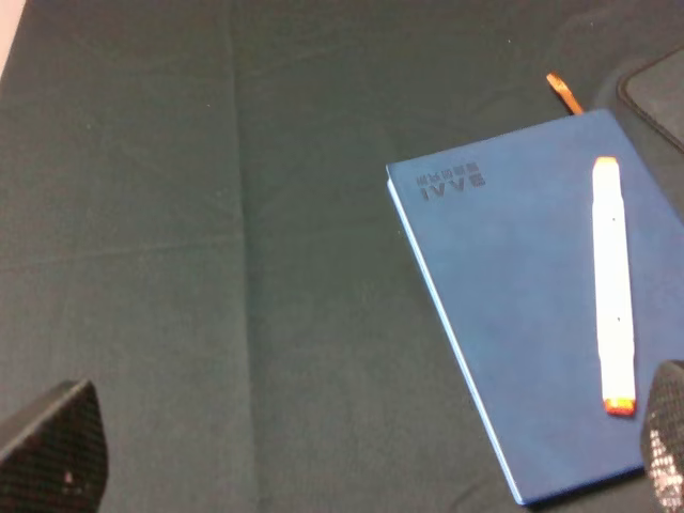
### Which is nearer to us in this shot, the spot at 278,262 or the spot at 48,157?
Looking at the spot at 278,262 and the spot at 48,157, what sits nearer the lens is the spot at 278,262.

### What's the spatial distance between the spot at 278,262 and the spot at 673,229?
A straight line from the spot at 278,262 to the spot at 673,229 would be 24.6 centimeters long.

### Find the depth of the spot at 173,325.
The picture puts the spot at 173,325 at a depth of 40.6 centimeters.

### closer to camera: the spot at 181,183 or the spot at 249,339?
The nearer to the camera, of the spot at 181,183 and the spot at 249,339, is the spot at 249,339.

### Could you estimate how far the spot at 381,189 is from the camera?
The scene depth at the spot at 381,189 is 45.3 centimeters.

### What is the distance between the camera and the spot at 673,229?
The z-distance from the camera to the spot at 673,229 is 40.0 centimeters.

